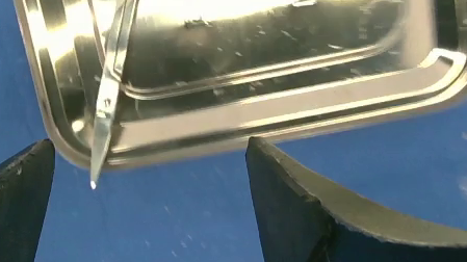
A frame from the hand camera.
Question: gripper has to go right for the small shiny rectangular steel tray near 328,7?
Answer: Yes.

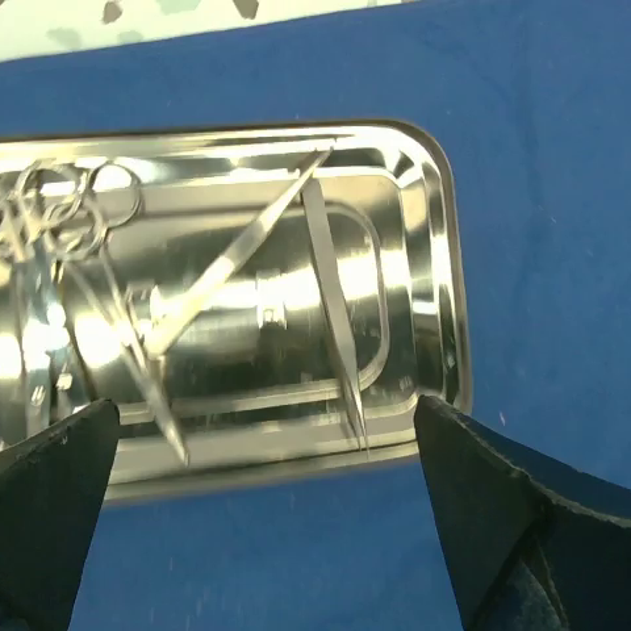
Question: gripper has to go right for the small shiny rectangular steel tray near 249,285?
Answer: No.

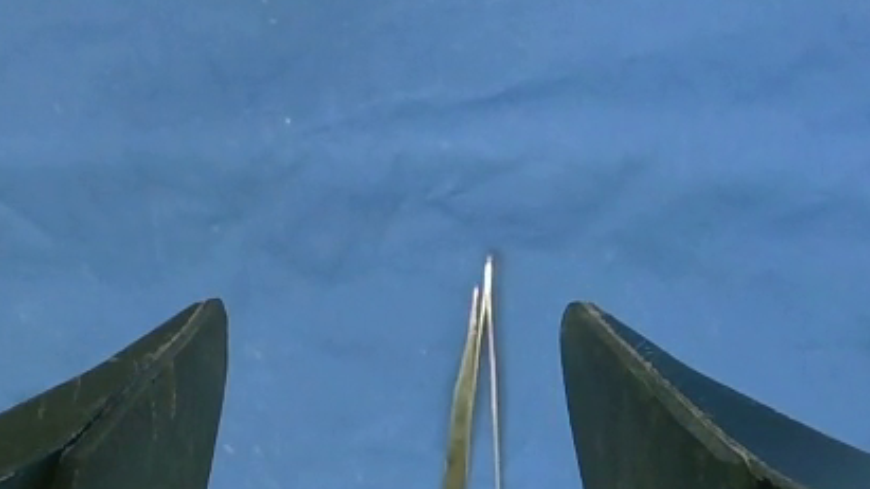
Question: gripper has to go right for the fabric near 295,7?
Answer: No.

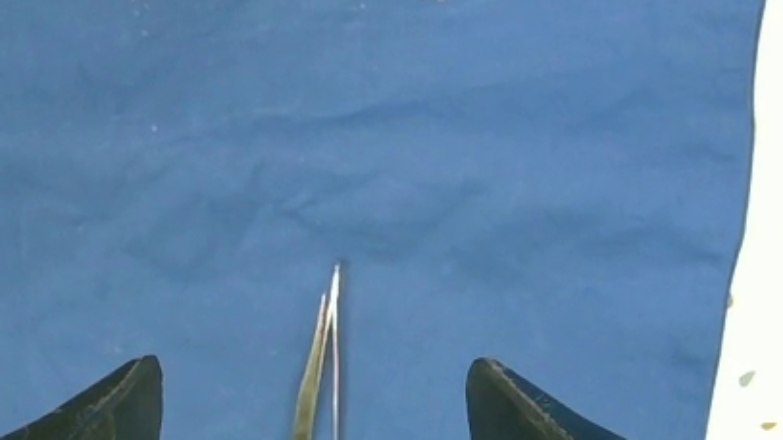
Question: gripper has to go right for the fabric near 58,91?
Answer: No.

